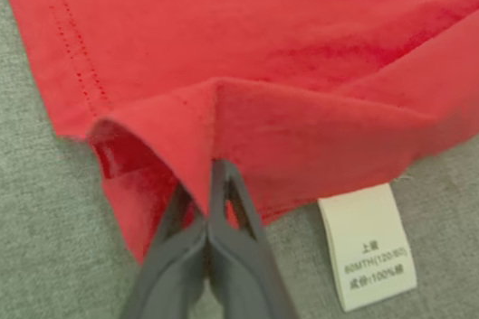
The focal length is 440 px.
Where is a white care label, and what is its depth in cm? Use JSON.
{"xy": [368, 246], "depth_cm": 12.1}
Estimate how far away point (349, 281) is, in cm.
11.8
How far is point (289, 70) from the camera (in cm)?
14.9
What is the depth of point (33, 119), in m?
0.129
